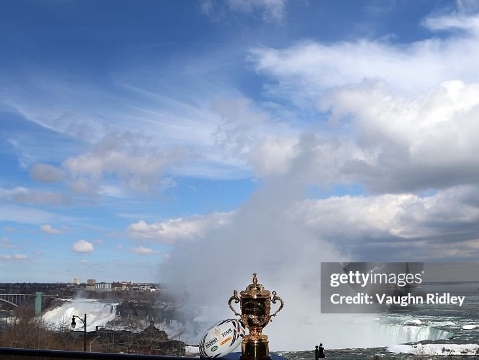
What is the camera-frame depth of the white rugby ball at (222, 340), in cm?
222.5
